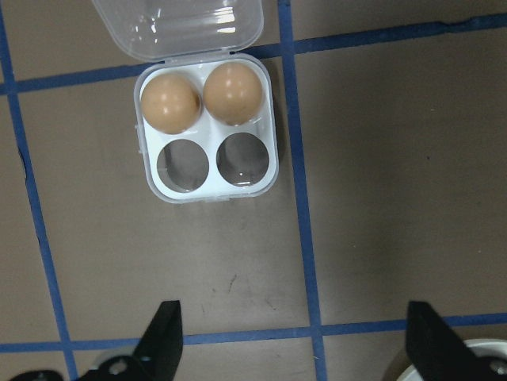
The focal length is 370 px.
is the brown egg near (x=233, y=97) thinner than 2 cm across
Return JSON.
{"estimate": false}
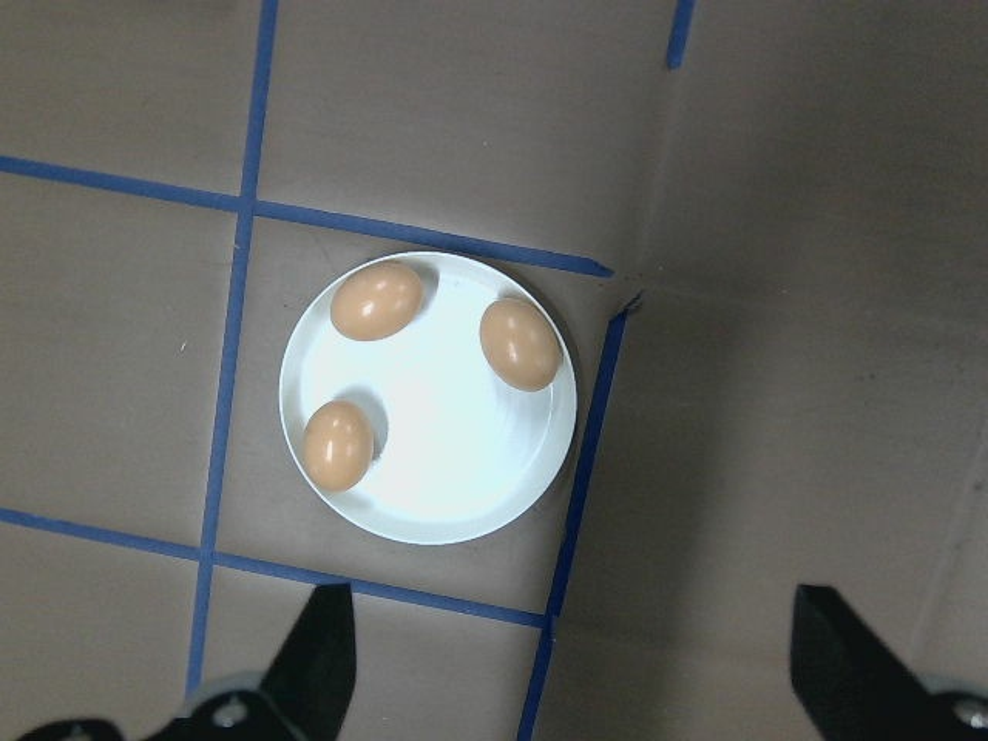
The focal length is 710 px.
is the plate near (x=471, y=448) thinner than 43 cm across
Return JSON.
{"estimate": true}
